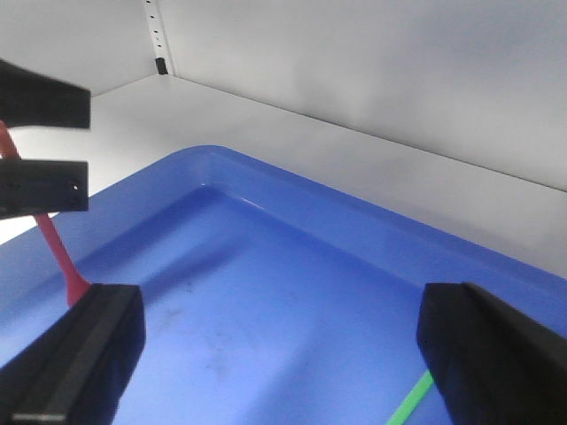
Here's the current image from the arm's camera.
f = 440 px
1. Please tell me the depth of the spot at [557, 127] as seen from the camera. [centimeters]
32.8 centimeters.
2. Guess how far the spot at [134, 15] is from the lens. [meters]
0.598 meters.
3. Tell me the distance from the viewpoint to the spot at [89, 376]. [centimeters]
7.4 centimeters.
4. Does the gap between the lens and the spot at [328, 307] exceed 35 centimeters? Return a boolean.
False
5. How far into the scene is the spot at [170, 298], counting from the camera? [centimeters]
27.8 centimeters.
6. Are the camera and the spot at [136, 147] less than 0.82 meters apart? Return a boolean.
True
